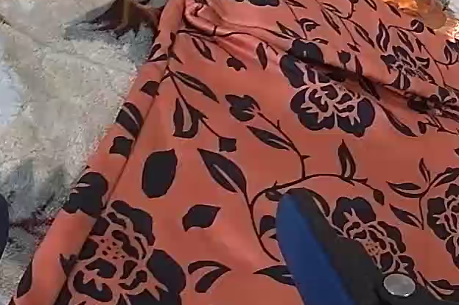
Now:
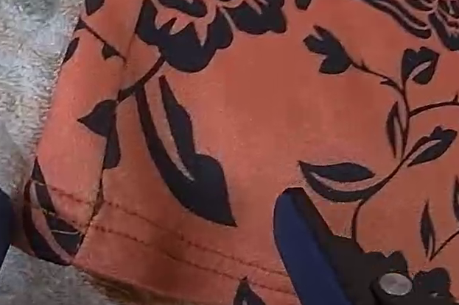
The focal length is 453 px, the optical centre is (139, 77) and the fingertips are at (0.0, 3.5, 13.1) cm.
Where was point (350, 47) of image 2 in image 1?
out of view
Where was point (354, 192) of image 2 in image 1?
out of view
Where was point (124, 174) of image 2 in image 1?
out of view
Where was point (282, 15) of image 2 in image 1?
[179, 299]
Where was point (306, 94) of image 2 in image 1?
out of view
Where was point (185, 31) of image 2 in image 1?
out of view
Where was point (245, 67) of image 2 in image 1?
out of view
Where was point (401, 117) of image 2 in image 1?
out of view
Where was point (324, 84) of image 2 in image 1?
out of view
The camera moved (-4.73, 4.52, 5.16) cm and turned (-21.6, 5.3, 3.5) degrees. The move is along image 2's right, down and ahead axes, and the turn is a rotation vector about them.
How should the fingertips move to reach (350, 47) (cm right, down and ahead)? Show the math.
Match in image 1: out of view, so can't triangulate
Estimated depth ~ 15.9 cm
Right of the camera ~ 8.0 cm
Down from the camera ~ -1.1 cm
From the fingertips = (right, down, depth) - fingertips = (8.0, -1.1, 15.9) - (0.0, 3.5, 13.1) = (8.0, -4.6, 2.8) cm
Between the fingers? no
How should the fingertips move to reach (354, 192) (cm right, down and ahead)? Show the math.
Match in image 1: out of view, so can't triangulate
Estimated depth ~ 14.0 cm
Right of the camera ~ 7.4 cm
Down from the camera ~ 4.0 cm
From the fingertips = (right, down, depth) - fingertips = (7.4, 4.0, 14.0) - (0.0, 3.5, 13.1) = (7.4, 0.5, 0.9) cm
Between the fingers? no
